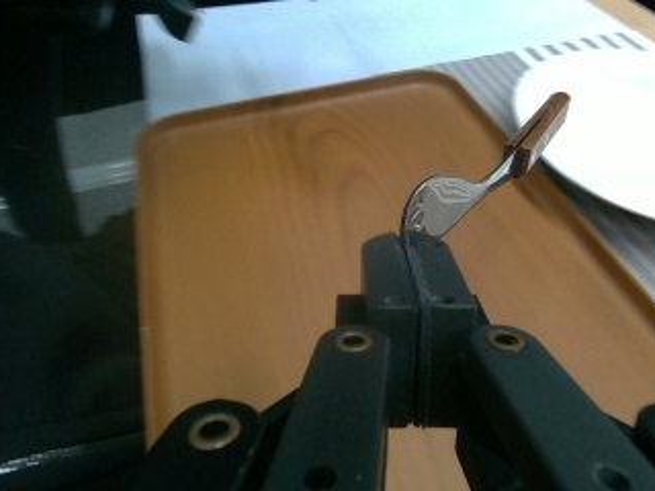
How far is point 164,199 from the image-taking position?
0.312 metres

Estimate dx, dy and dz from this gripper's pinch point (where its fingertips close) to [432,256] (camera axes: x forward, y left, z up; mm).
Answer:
(-8, -7, 4)

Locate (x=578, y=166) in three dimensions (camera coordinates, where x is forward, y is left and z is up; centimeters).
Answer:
(28.8, -17.0, 5.3)

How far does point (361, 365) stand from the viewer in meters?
0.066

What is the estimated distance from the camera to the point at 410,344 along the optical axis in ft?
0.265

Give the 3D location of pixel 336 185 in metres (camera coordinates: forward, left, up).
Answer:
(0.313, -0.007, 0.042)

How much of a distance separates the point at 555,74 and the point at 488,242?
18.7cm

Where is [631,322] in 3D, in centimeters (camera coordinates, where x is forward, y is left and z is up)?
(23.1, -16.7, -4.2)

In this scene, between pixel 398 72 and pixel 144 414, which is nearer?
pixel 144 414

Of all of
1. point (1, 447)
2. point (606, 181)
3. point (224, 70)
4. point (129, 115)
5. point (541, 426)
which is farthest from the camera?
point (129, 115)

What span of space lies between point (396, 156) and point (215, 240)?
143 millimetres

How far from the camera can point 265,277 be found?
0.874 ft

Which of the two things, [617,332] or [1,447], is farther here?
[617,332]

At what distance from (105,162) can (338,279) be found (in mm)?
1434

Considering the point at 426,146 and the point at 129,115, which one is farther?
the point at 129,115

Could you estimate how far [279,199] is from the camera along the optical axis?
307mm

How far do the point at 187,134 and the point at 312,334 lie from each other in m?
0.204

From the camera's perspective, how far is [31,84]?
0.421 metres

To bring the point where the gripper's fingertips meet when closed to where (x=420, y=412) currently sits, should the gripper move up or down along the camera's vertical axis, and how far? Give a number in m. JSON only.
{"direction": "down", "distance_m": 0.024}

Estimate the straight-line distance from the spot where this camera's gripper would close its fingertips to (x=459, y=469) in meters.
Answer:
0.131

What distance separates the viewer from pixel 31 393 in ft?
0.716

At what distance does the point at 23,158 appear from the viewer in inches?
18.20

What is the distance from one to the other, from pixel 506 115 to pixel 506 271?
16.6cm

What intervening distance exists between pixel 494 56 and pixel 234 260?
324 mm

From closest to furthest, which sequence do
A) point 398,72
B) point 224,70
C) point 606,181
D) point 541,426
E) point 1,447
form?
point 541,426, point 1,447, point 606,181, point 398,72, point 224,70

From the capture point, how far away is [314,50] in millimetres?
438

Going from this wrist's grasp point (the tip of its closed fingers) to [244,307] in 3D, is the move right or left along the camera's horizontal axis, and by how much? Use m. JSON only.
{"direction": "left", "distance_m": 0.063}
